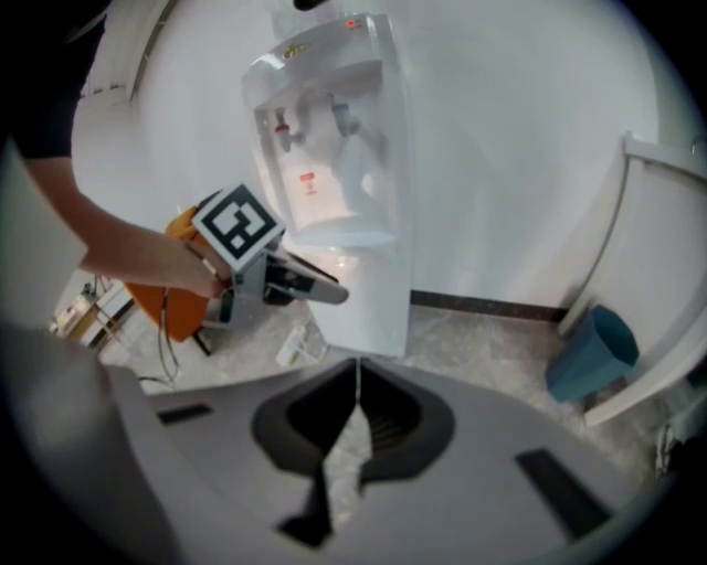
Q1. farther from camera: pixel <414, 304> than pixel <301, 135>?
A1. yes

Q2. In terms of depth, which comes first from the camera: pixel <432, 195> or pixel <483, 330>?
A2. pixel <432, 195>

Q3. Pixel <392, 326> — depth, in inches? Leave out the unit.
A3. 20.4

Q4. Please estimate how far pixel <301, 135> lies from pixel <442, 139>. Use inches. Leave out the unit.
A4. 15.2

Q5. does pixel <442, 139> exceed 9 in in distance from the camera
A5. yes

